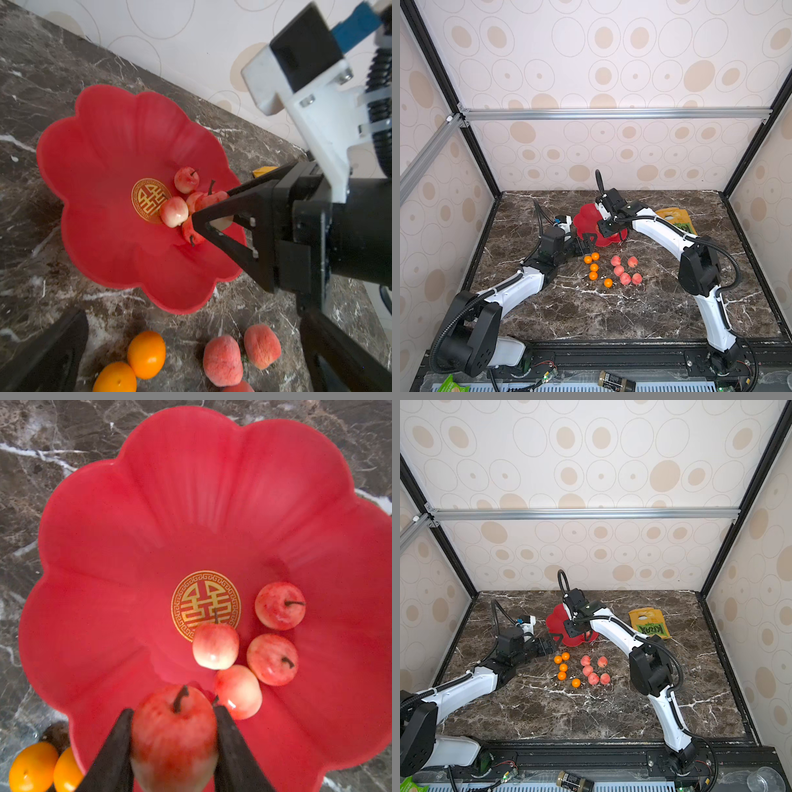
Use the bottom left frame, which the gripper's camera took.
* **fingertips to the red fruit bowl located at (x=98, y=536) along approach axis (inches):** 4.2
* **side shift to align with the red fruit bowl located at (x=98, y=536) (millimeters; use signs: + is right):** -59
